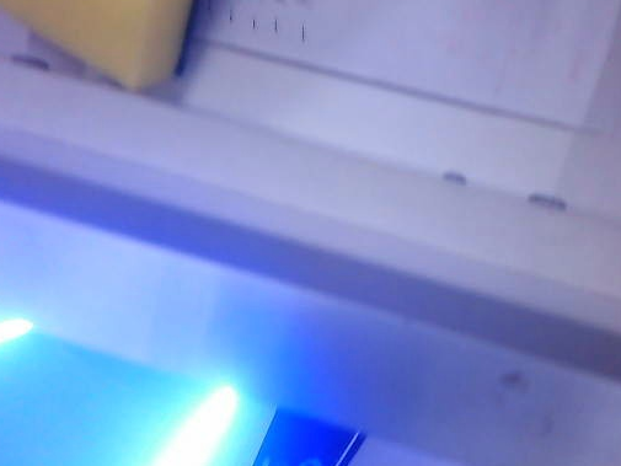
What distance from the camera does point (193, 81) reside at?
228mm

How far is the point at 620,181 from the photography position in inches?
7.96

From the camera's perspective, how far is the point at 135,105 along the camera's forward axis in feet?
0.694

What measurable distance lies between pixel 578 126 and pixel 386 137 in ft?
0.231

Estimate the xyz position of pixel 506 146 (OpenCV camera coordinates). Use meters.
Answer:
(0.073, -0.032, 0.208)

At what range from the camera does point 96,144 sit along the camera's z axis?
210 millimetres

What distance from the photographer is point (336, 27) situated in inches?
8.41

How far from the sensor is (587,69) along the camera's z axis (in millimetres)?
199

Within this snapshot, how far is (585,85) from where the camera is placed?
0.657 feet

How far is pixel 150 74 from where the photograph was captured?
19.8 cm

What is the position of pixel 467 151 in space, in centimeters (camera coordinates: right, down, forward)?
(6.0, -3.1, 21.0)

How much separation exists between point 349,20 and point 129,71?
81mm

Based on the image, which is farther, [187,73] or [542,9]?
[187,73]

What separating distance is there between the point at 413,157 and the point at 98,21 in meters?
0.118

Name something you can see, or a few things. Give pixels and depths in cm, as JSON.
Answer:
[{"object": "sponge", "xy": [85, 9], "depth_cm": 19.1}]

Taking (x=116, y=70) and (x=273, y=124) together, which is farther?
(x=273, y=124)

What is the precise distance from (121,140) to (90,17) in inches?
1.62
